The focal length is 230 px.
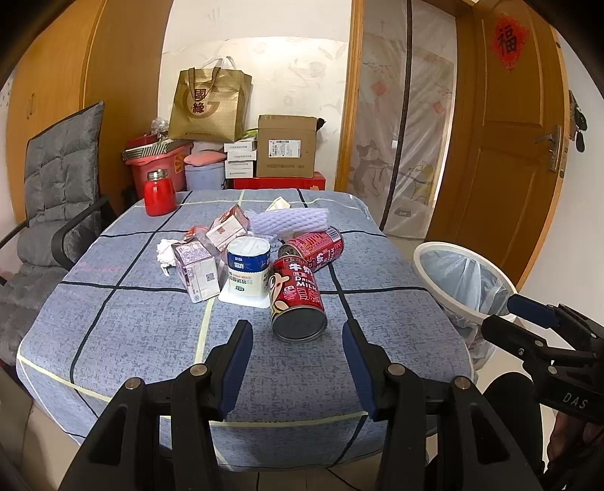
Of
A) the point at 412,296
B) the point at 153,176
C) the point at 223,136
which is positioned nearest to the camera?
the point at 412,296

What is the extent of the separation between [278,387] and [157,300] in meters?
0.18

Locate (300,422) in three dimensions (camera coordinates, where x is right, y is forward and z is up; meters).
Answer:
(0.001, 0.157, -0.128)

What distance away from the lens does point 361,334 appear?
101 millimetres

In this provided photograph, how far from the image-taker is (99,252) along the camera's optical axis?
1.032 ft

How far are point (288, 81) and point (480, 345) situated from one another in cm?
116.6

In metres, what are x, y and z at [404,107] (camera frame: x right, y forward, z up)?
(0.654, 1.089, 0.975)

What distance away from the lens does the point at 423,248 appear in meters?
0.41

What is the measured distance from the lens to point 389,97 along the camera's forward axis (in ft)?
3.48

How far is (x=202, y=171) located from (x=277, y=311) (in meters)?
0.85

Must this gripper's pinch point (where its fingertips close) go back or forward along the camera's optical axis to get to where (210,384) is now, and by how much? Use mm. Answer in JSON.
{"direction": "back", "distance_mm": 59}

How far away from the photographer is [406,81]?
38.96 inches

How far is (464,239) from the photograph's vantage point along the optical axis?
1.06 m

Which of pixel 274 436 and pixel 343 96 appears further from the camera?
pixel 343 96

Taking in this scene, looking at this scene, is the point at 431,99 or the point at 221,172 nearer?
the point at 221,172

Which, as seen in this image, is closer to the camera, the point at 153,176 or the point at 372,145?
the point at 153,176

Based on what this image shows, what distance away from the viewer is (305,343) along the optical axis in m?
0.22

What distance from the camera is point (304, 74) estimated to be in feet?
2.64

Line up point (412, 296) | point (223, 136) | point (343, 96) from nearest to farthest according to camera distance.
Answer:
point (412, 296)
point (223, 136)
point (343, 96)

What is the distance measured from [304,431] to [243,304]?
149 mm

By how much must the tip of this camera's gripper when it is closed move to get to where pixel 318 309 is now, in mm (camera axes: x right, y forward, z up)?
(16, 68, -5)

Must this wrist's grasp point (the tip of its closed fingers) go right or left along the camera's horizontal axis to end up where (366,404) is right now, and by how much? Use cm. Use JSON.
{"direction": "right", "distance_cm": 2.5}

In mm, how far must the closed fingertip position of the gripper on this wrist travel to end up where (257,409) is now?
95

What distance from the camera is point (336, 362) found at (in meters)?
0.20

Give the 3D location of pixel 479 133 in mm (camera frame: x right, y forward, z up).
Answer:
(1006, 848, 729)

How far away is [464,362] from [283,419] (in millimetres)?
215

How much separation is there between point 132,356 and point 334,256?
0.28 metres
